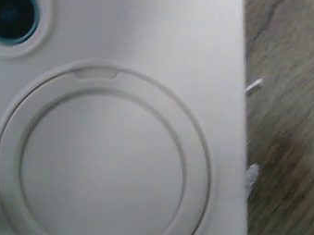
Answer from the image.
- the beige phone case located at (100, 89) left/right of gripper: left
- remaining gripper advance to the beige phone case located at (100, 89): 0.012 metres
